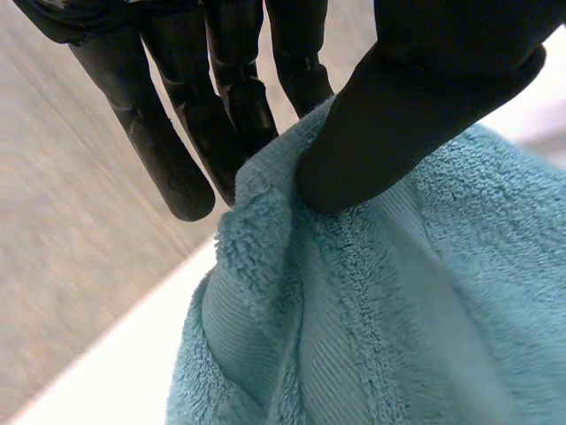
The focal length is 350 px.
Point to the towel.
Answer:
(372, 320)

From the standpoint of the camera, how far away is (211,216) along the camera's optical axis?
0.732 m

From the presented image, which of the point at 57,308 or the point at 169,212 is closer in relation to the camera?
the point at 57,308

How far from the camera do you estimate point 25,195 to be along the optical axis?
55.7cm

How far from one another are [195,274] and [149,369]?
19.5cm

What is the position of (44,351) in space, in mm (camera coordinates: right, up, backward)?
(-396, -226, -569)

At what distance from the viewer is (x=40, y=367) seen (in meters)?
0.566

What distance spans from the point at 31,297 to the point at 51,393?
0.157m

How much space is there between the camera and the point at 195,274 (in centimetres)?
61.7

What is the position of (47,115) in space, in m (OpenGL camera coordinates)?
(-0.395, 0.167, -0.574)

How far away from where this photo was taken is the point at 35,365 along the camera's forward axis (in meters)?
0.562

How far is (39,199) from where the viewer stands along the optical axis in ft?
1.861

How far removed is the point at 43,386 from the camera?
568mm

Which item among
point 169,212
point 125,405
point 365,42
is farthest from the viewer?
point 365,42

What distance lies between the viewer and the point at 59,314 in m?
0.581

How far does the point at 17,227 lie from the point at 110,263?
151mm

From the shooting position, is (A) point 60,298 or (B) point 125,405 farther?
(A) point 60,298

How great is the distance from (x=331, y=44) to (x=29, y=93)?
0.696 metres
